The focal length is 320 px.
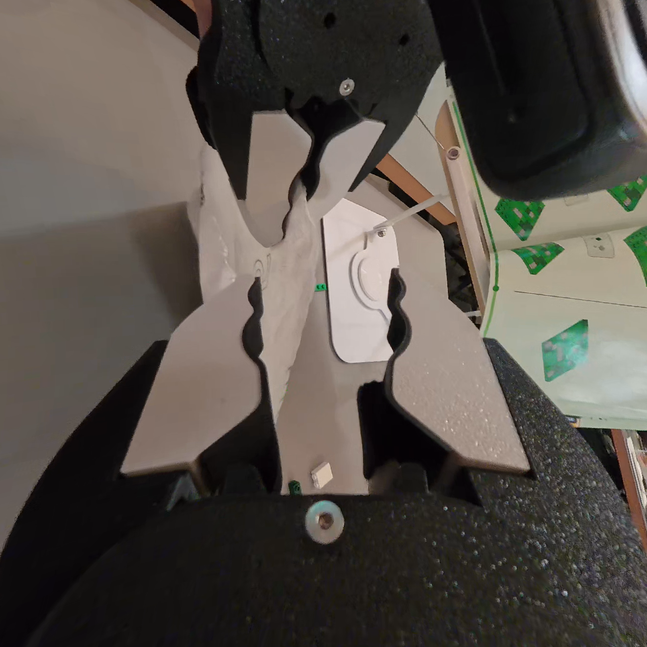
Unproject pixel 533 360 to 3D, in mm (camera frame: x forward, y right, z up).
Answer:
(278, 182, -29)

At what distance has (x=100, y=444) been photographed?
0.07 meters

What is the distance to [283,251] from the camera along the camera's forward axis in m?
0.17

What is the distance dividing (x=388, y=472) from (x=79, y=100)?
40.9 centimetres

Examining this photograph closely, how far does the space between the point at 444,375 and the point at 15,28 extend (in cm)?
35.3

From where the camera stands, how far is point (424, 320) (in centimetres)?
9.8

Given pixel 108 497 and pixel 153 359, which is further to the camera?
pixel 153 359

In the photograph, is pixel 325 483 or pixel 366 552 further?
pixel 325 483

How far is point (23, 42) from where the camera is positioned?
21.5 centimetres

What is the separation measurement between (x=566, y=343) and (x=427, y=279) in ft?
1.10

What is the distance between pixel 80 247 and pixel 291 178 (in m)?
0.18

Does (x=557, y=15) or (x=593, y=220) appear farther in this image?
(x=593, y=220)

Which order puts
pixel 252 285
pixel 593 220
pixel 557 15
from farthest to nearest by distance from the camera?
pixel 593 220 > pixel 252 285 > pixel 557 15

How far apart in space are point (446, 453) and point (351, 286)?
0.37 m

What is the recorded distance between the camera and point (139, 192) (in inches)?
10.13

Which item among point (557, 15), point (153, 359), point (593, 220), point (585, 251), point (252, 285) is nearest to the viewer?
point (557, 15)

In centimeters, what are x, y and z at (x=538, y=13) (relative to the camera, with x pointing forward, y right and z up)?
(4.3, 3.2, 4.6)

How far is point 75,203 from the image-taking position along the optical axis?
0.745 ft

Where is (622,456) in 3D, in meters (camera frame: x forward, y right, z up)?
(1.191, 1.087, -0.470)

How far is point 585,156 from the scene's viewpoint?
0.05 metres

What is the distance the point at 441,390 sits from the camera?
0.08 metres

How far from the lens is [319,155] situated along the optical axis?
0.14m

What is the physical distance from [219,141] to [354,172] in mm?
68
